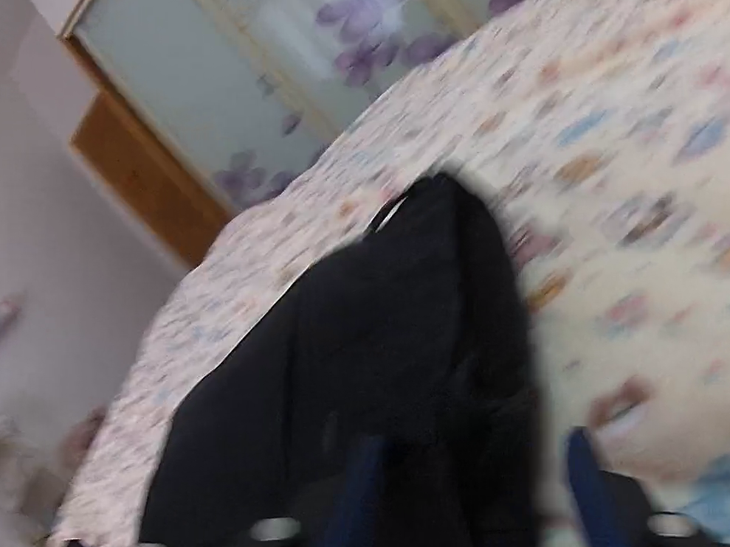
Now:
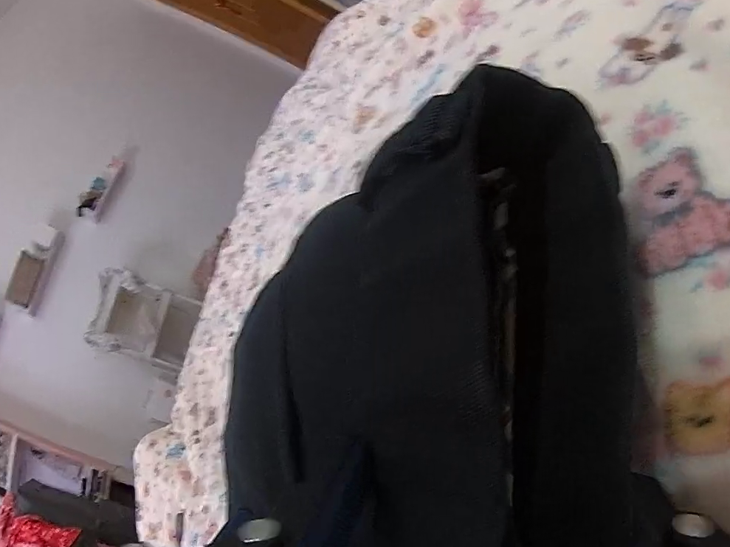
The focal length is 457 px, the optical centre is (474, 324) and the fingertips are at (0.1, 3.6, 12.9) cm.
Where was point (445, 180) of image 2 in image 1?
[426, 223]
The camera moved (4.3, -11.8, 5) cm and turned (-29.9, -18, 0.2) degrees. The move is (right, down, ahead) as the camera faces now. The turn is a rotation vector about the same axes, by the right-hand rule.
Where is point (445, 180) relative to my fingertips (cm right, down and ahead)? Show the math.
Match in image 1: (426, 223)
Lens distortion: small
Without the rotation = (426, 223) rotated by (29.9, 18, -0.2) degrees = (582, -101)
Disparity in y = -101 - 180 = -281 px
Pixels from centre = -101 - 324 = -425 px
Depth = (focal length * move down - pixels from centre * move ahead) / disparity = (457 * (-11.8) - (-425) * 5) / (-281) = (-5392.6 - (-2125)) / (-281) = -3267.6 / (-281) = 11.6 cm
Right of the camera ≈ -0.8 cm
Down from the camera ≈ -3.8 cm
From the fingertips = (right, down, depth) - fingertips = (-0.8, -3.8, 11.6) - (0.1, 3.6, 12.9) = (-0.9, -7.4, -1.3) cm
Would the fingertips close on that exact spot? no
